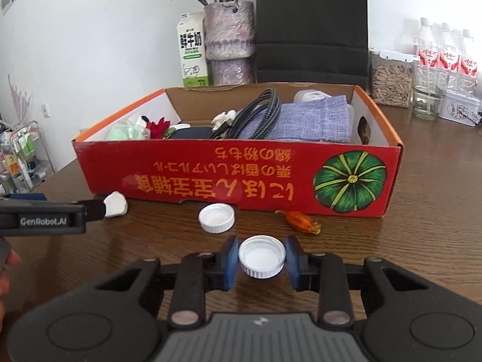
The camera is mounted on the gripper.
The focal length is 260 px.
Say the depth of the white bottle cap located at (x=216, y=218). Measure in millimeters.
around 213mm
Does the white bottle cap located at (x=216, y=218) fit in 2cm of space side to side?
no
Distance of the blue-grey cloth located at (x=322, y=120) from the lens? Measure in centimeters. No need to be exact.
around 25cm
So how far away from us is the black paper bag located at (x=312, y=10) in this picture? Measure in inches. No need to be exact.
around 18in
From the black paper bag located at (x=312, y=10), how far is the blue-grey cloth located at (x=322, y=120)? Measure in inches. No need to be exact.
around 15in
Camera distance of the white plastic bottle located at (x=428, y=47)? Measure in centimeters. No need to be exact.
around 46cm
